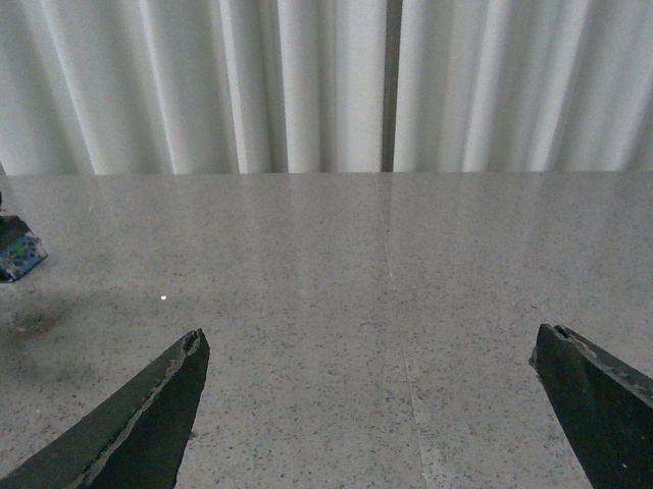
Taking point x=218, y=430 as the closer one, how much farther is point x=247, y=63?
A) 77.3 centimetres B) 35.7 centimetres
B
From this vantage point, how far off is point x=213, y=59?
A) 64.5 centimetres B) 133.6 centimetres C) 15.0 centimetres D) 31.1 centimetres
A
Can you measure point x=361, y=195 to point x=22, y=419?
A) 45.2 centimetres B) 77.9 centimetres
A
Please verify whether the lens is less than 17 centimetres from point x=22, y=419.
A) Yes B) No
B
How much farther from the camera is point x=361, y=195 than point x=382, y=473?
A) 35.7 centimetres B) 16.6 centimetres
A
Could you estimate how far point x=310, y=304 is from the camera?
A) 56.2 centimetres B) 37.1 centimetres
B
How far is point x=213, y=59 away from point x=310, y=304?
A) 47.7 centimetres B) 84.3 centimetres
A
